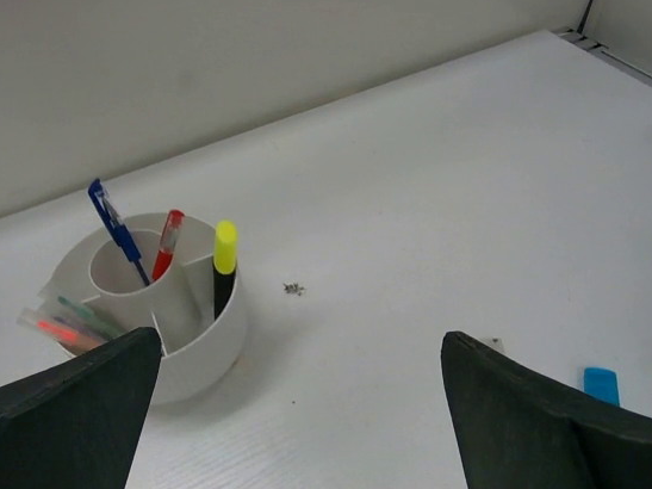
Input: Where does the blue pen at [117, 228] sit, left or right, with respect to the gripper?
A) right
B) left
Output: B) left
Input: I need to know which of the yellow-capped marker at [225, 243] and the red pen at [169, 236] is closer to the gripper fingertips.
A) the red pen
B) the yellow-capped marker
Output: B) the yellow-capped marker
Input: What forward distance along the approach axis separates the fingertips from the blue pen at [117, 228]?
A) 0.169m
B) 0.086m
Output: A) 0.169m
